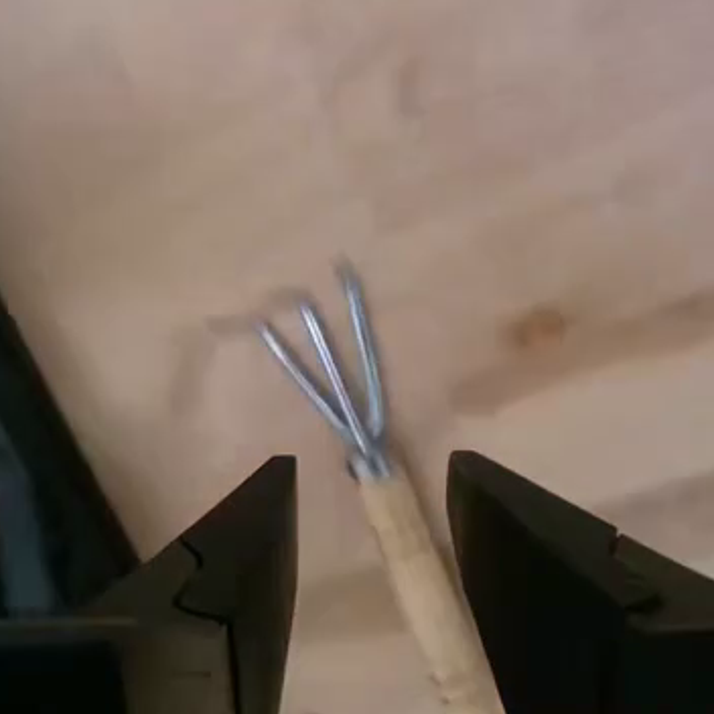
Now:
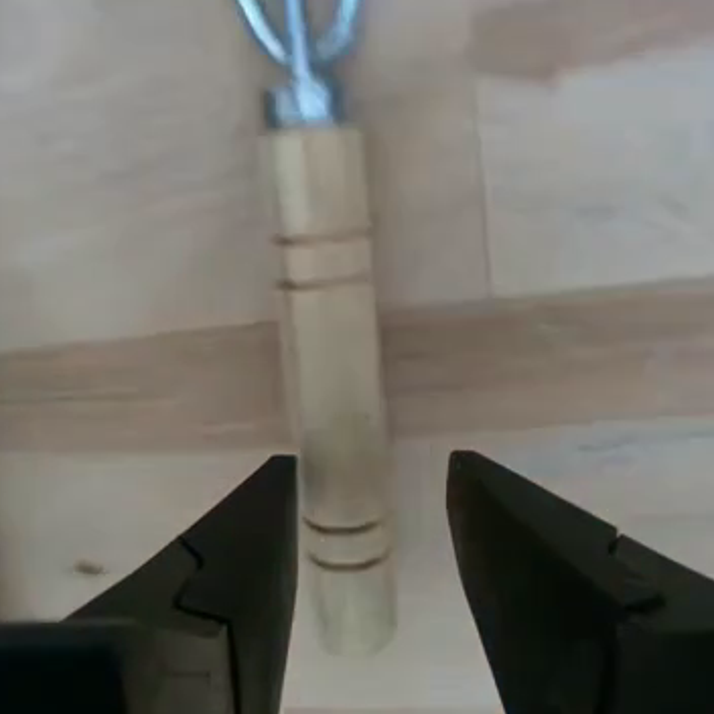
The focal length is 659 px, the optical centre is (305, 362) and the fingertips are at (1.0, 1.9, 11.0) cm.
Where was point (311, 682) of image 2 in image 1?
out of view
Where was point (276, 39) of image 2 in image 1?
[342, 422]
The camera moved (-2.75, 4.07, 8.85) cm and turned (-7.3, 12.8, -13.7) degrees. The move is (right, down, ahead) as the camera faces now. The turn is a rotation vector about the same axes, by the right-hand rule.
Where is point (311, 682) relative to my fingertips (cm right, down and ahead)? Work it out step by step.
Same point in image 1: out of view, so can't triangulate
Depth by eye ≈ 15.0 cm
Right of the camera = (x − centre x) × depth / focal length = (311 − 305) × 15.0 / 659 = 0.1 cm
Down from the camera = (y − centre y) × depth / focal length = (682 − 362) × 15.0 / 659 = 7.3 cm
From the fingertips = (right, down, depth) − fingertips = (0.1, 7.3, 15.0) − (1.0, 1.9, 11.0) = (-0.9, 5.4, 4.0) cm
Between the fingers? no
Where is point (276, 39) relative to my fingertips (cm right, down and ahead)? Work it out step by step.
Same point in image 1: (342, 422)
Lens distortion: small
Without the rotation = (342, 422) rotated by (7.3, -12.8, 13.7) degrees = (190, 328)
Parallax in y = 328 − 39 = 289 px
Pixels from centre = 328 − 362 = -34 px
Depth = (focal length × move down − pixels from centre × move ahead) / parallax = (659 × 4.07 − (-34) × 8.85) / 289 = (2682.13 − (-300.9)) / 289 = 2983.03 / 289 = 10.3 cm
Right of the camera = (x − centre x) × depth / focal length = (276 − 305) × 10.3 / 659 = -0.5 cm
Down from the camera = (y − centre y) × depth / focal length = (39 − 362) × 10.3 / 659 = -5.0 cm
From the fingertips = (right, down, depth) − fingertips = (-0.5, -5.0, 10.3) − (1.0, 1.9, 11.0) = (-1.5, -6.9, -0.7) cm
Between the fingers? no
